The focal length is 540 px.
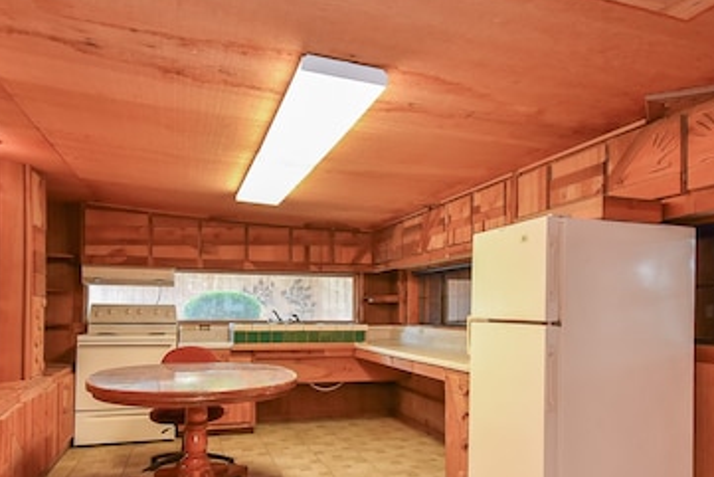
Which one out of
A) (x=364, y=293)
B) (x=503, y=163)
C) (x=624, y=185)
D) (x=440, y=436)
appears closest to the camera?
(x=624, y=185)

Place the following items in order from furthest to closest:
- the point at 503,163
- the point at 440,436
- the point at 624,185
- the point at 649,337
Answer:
the point at 440,436, the point at 503,163, the point at 624,185, the point at 649,337

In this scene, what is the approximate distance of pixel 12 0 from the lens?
184 cm

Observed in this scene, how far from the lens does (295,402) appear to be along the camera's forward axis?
571 cm

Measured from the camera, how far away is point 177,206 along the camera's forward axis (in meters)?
5.32

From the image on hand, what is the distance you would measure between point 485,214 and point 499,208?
0.19m

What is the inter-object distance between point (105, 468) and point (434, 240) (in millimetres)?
3235

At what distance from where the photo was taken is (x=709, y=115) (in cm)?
231

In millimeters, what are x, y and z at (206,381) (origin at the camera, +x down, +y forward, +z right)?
(864, 3178, -893)

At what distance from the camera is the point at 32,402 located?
346 centimetres

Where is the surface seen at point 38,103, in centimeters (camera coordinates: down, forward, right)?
(-63, 278, -154)

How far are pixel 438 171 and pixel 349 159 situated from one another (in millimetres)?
642

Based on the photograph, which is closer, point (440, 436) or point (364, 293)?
point (440, 436)

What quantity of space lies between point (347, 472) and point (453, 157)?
7.99 feet

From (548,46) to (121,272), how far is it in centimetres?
465

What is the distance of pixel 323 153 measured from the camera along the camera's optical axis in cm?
311

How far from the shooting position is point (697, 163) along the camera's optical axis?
2.33 m

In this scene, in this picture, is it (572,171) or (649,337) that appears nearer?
(649,337)

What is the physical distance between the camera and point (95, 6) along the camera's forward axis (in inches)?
73.0

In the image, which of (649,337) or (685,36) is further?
(649,337)

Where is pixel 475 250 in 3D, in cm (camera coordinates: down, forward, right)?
(7, 284, 64)

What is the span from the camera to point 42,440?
368 cm

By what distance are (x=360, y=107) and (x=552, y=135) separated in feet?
3.83
